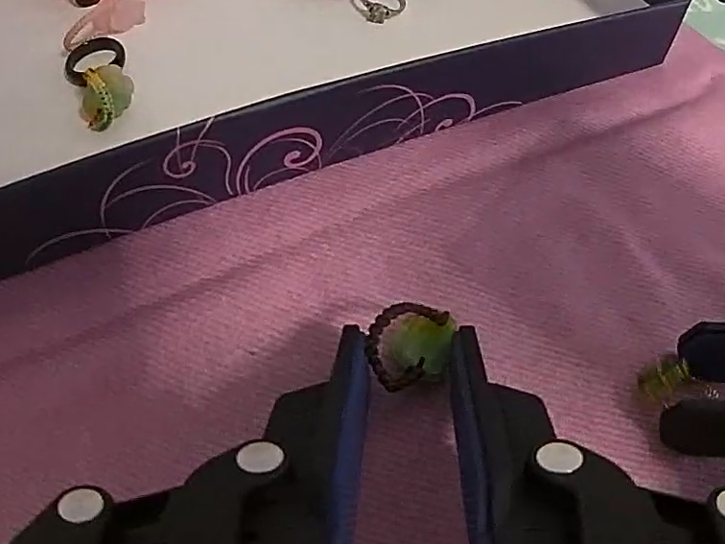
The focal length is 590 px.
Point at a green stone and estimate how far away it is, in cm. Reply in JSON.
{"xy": [410, 346], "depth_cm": 12.1}
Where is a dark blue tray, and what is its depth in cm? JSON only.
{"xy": [245, 164], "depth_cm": 14.4}
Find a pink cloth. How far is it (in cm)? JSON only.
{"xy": [494, 230], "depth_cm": 15.5}
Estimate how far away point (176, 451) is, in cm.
10.9
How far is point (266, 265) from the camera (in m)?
0.140
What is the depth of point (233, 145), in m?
0.136
